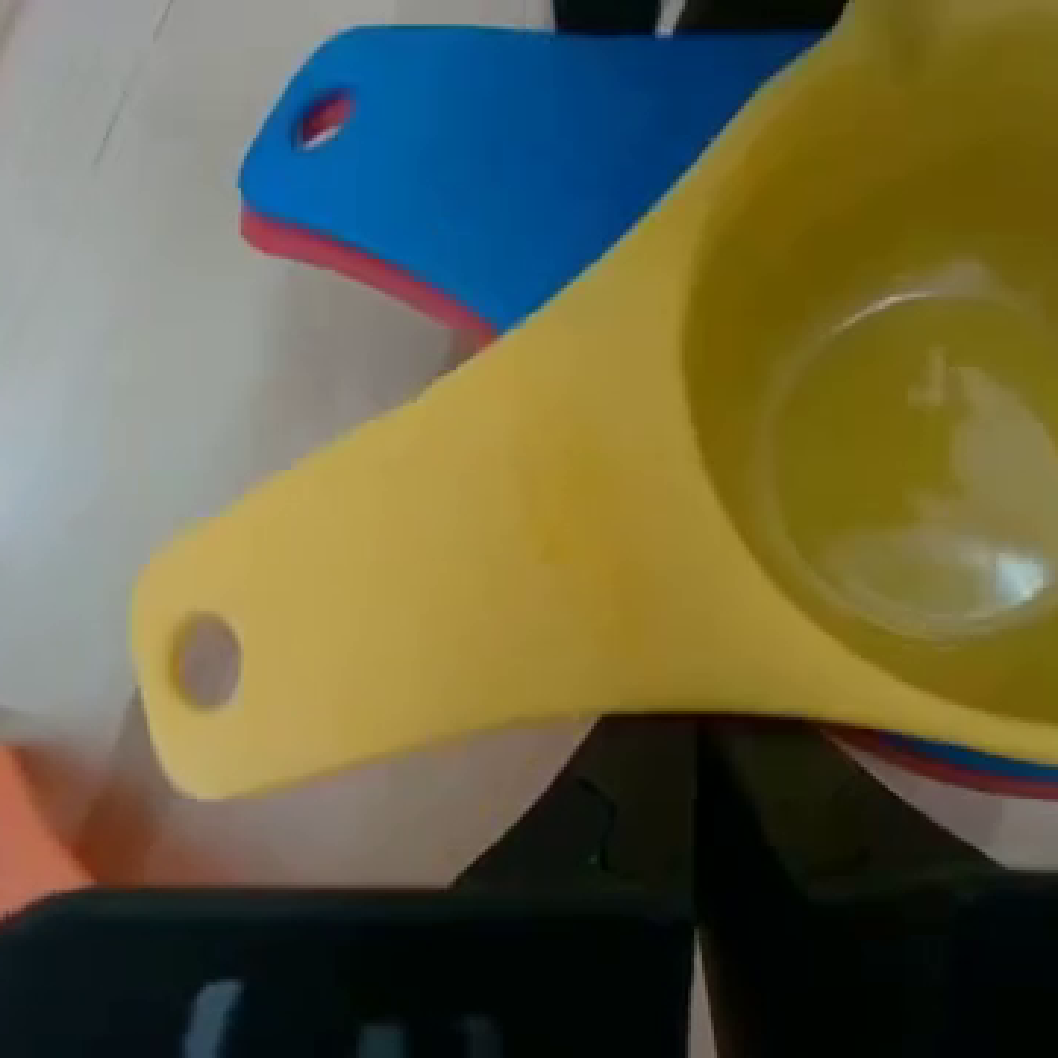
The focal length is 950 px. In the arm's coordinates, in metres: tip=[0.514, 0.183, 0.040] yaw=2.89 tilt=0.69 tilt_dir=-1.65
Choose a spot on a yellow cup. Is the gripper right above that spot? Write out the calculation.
Yellow cup: pixel (956, 442)
Going straight down, the gripper lands at: (685, 700)
Error right in the picture ≈ 0.037 m
Error up in the picture ≈ 0.037 m
Picture right, in the arm's axes = (cos(yaw), sin(yaw)) = (cos(2.89), sin(2.89)) = (-0.969, 0.249)
Picture up, in the arm's axes = (-sin(yaw), cos(yaw)) = (-0.249, -0.969)
Move = error right × picture right + error up × picture up = 0.037 × (-0.969, 0.249) + 0.037 × (-0.249, -0.969) = (-0.045, -0.027) m
Target = tip + move = (0.514, 0.183) + (-0.045, -0.027) = (0.469, 0.156) m
Length of the move = √((-0.045)² + (-0.027)²) = 0.052 m
Lined up (within 0.02 m)? 0.052 ≥ 0.02, so no
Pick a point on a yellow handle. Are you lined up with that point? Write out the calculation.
Yellow handle: pixel (603, 630)
Going straight down, the gripper lands at: (685, 700)
Error right in the picture ≈ -0.007 m
Error up in the picture ≈ 0.003 m
Picture right, in the arm's axes = (cos(yaw), sin(yaw)) = (cos(2.89), sin(2.89)) = (-0.969, 0.249)
Picture up, in the arm's axes = (-sin(yaw), cos(yaw)) = (-0.249, -0.969)
Move = error right × picture right + error up × picture up = -0.007 × (-0.969, 0.249) + 0.003 × (-0.249, -0.969) = (0.006, -0.005) m
Target = tip + move = (0.514, 0.183) + (0.006, -0.005) = (0.520, 0.178) m
Length of the move = √(0.006² + (-0.005)²) = 0.008 m
Lined up (within 0.02 m)? 0.008 < 0.02, so yes
